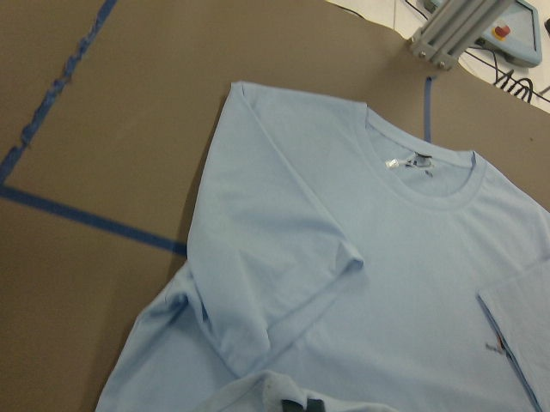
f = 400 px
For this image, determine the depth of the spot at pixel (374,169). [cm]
Approx. 45.3 cm
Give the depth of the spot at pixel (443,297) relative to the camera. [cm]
Approx. 41.0 cm
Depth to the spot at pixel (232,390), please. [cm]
Approx. 26.1 cm
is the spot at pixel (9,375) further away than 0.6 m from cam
No
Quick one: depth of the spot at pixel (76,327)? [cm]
Approx. 28.6 cm
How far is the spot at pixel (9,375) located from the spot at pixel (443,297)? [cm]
Approx. 37.8 cm
